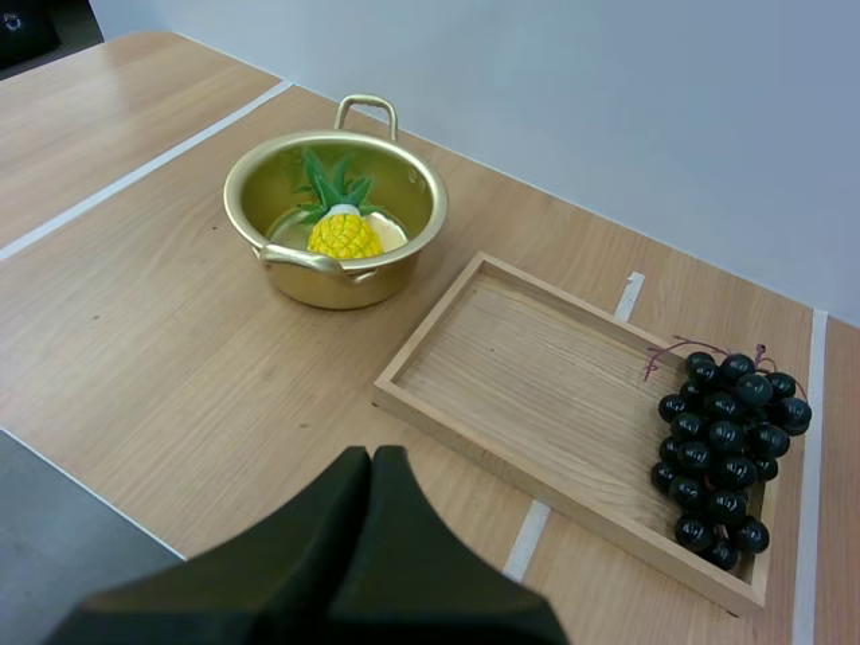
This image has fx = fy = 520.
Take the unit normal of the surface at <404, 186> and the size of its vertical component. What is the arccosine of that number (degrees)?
About 82°.
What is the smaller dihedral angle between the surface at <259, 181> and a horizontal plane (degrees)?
About 84°.
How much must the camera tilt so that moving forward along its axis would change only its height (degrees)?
About 39°.
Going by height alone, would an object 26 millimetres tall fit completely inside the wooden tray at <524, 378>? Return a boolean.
False
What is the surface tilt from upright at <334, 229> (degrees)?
About 70°.
